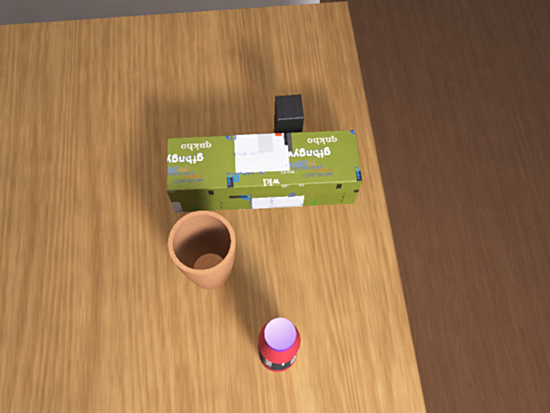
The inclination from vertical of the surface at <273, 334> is 90°.
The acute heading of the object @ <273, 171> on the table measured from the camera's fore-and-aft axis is 84°.
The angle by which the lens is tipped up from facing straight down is 23°.
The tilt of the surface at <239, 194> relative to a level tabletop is 90°.
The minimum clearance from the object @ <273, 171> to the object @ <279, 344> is 15.6 cm.
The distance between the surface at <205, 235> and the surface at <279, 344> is 16.8 cm.
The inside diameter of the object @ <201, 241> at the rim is 6.0 cm.
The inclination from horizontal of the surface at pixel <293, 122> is 88°.
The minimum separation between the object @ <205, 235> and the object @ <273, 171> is 4.4 cm.
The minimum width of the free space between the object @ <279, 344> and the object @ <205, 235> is 7.0 cm.
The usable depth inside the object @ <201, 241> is 9.8 cm.
